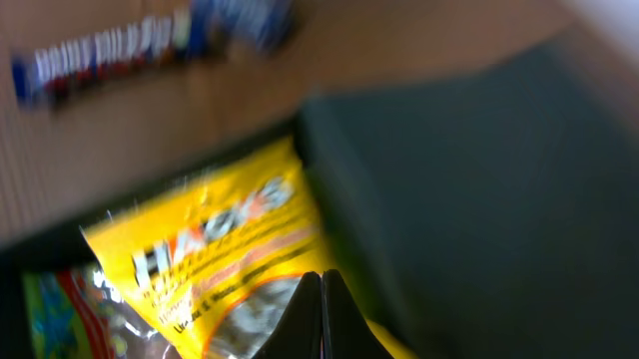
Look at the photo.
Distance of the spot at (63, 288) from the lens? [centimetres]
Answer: 18.0 cm.
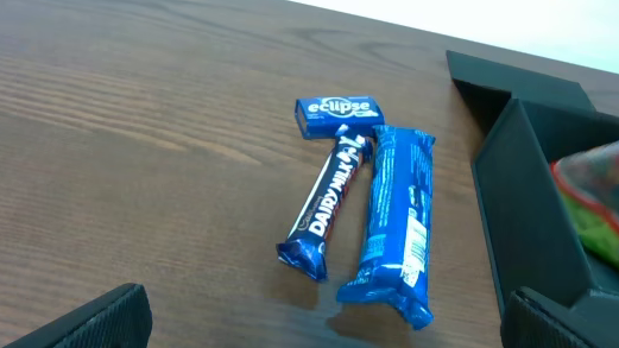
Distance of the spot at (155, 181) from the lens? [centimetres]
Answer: 29.1 cm.
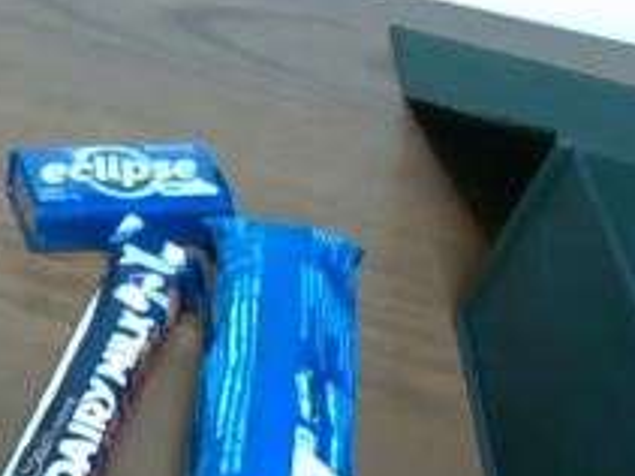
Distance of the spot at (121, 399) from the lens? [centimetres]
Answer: 26.5 cm.
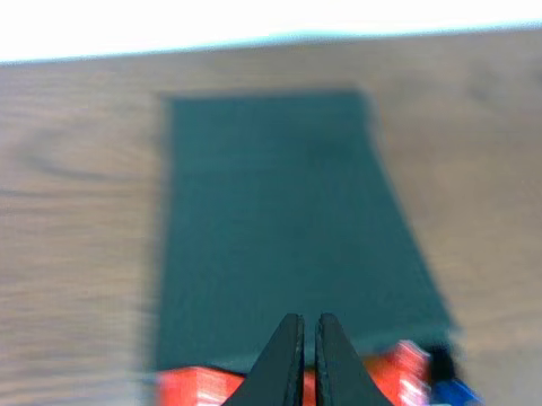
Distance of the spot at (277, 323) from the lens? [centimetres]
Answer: 23.8 cm.
